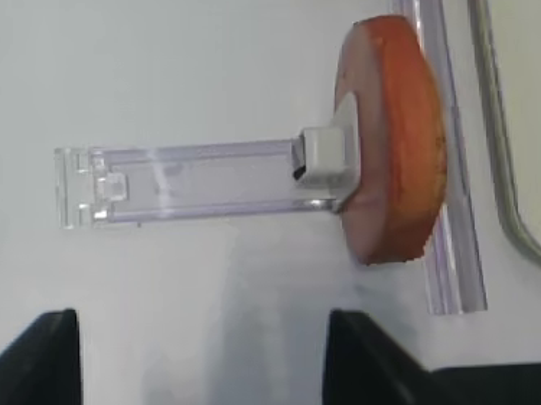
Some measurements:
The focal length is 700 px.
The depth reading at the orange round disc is 237 mm.
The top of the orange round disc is 98 mm above the table.
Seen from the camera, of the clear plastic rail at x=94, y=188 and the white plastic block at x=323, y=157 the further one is the clear plastic rail.
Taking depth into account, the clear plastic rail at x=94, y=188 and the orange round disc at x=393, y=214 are 143 mm apart.
